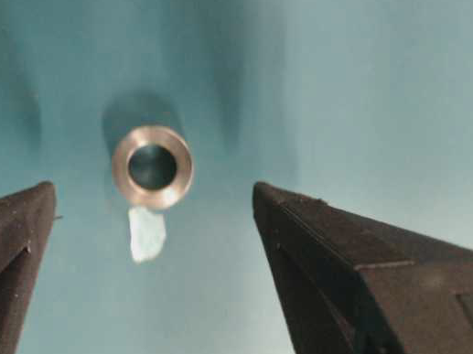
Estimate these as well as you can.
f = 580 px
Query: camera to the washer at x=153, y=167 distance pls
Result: 17.4 cm
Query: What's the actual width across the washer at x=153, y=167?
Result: 2.3 cm
